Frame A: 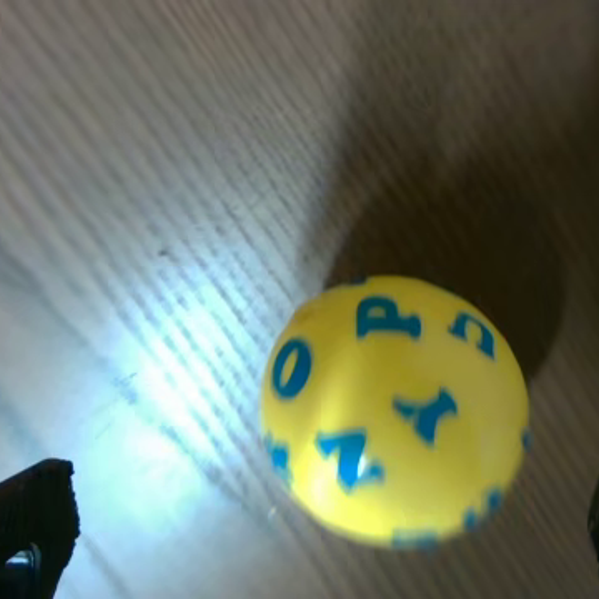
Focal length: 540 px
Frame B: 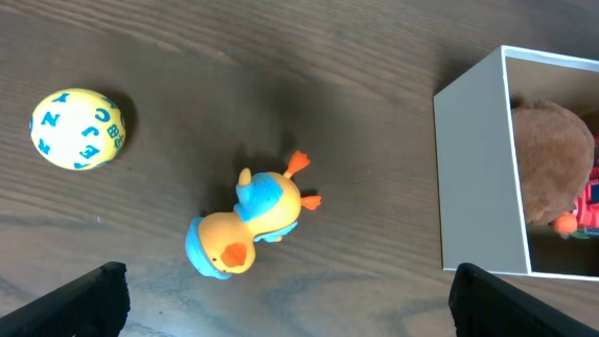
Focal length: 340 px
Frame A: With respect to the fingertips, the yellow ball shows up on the right side of the frame.
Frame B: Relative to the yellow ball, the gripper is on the right.
